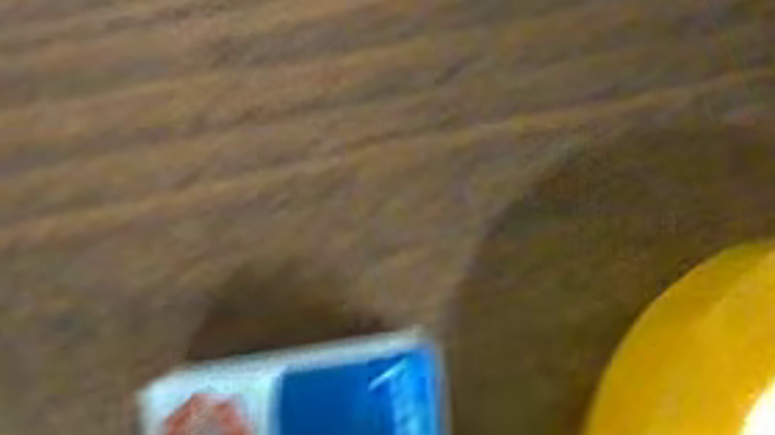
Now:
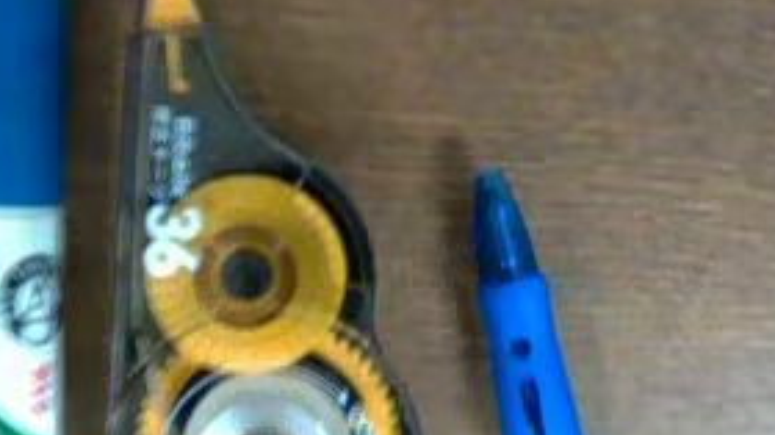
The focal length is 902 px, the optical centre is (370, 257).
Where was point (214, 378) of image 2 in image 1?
out of view
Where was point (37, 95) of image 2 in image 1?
out of view
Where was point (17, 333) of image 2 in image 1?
out of view
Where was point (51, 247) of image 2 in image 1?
out of view
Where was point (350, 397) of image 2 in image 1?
out of view
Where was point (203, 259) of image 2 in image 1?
out of view
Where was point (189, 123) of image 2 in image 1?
out of view
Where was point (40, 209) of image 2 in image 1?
out of view
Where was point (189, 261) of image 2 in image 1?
out of view
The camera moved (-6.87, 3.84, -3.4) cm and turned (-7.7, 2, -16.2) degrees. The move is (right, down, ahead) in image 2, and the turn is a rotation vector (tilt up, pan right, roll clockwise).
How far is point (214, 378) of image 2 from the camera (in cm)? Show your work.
In image 1: out of view, so can't triangulate
Depth by eye ~ 13.4 cm
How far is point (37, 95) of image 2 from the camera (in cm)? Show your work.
In image 1: out of view, so can't triangulate
Depth by eye ~ 13.0 cm
